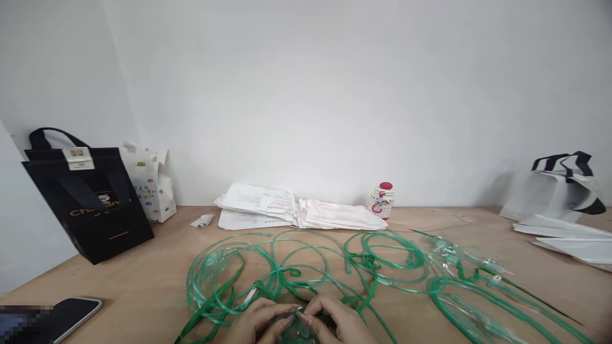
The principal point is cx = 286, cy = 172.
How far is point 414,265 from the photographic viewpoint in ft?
1.189

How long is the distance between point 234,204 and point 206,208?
22.3 centimetres

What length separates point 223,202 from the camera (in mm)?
474

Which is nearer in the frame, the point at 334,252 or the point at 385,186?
the point at 334,252

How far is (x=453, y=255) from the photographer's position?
38.7cm

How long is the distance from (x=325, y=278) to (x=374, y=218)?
0.299 metres

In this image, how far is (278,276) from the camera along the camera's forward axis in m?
0.314

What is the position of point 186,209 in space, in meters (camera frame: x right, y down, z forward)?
(-0.403, 0.195, 0.605)

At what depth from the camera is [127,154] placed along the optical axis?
1.457ft

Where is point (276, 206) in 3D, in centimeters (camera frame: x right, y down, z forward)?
(-3.2, 14.8, 49.8)

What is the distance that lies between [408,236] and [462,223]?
0.277m

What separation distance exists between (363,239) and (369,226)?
0.052 m

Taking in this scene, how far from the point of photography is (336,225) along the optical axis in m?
0.454

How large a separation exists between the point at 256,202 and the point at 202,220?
0.201m

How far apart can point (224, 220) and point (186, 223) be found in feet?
0.444

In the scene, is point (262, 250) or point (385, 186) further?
point (385, 186)

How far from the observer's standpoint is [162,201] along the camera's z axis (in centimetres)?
48.3

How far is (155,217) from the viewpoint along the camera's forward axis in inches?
18.89

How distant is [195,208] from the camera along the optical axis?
2.030 ft

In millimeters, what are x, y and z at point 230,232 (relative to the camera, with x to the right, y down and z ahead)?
(-169, 240, 456)
